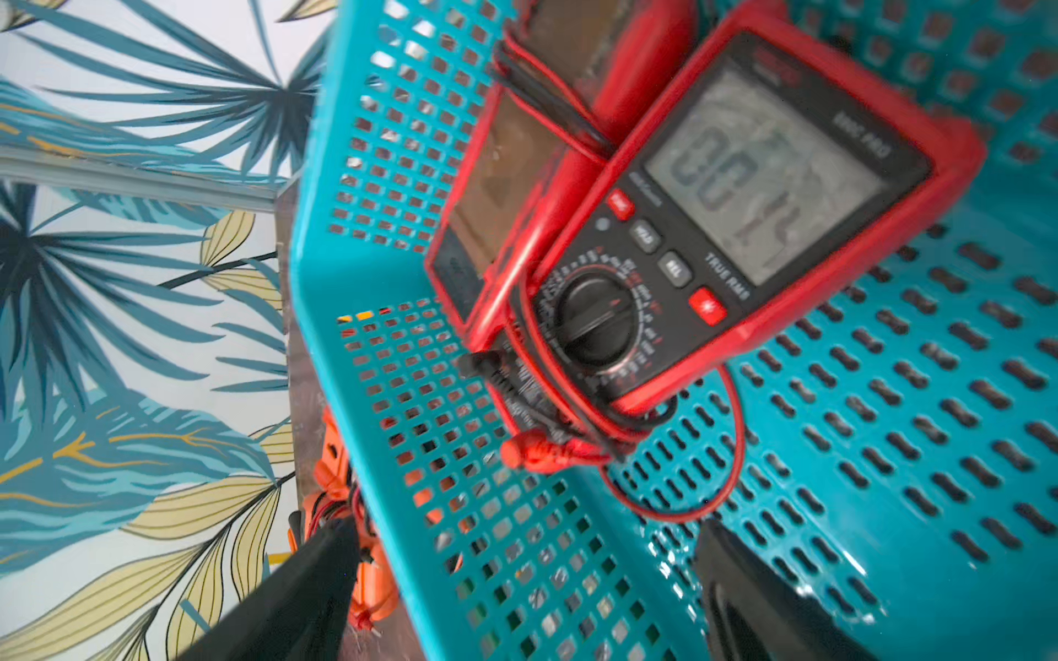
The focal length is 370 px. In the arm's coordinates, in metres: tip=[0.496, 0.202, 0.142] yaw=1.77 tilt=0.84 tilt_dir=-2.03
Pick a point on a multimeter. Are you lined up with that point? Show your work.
Multimeter: at (780, 171)
Spot straight below the gripper: (679, 440)
Offset right in the image ≈ 0.048 m
Offset up in the image ≈ 0.094 m
Image right, in the arm's axes = (cos(yaw), sin(yaw)) = (cos(1.77), sin(1.77)) = (-0.198, 0.980)
Image up, in the arm's axes = (-sin(yaw), cos(yaw)) = (-0.980, -0.198)
Move = offset right · image right + offset up · image up = 0.048 · (-0.198, 0.980) + 0.094 · (-0.980, -0.198) = (-0.102, 0.028) m
New position = tip + move = (0.496, 0.202) + (-0.102, 0.028) = (0.394, 0.230) m
Distance to move = √((-0.102)² + 0.028²) = 0.106 m
Lined up (within 0.02 m)? 0.106 ≥ 0.02, so no
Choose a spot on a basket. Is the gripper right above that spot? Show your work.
Basket: at (894, 503)
Spot straight below the gripper: (679, 440)
Offset right in the image ≈ 0.075 m
Offset up in the image ≈ -0.007 m
Image right, in the arm's axes = (cos(yaw), sin(yaw)) = (cos(1.77), sin(1.77)) = (-0.198, 0.980)
Image up, in the arm's axes = (-sin(yaw), cos(yaw)) = (-0.980, -0.198)
Move = offset right · image right + offset up · image up = 0.075 · (-0.198, 0.980) + (-0.007) · (-0.980, -0.198) = (-0.008, 0.075) m
New position = tip + move = (0.496, 0.202) + (-0.008, 0.075) = (0.488, 0.277) m
Distance to move = √((-0.008)² + 0.075²) = 0.075 m
Lined up (within 0.02 m)? 0.075 ≥ 0.02, so no
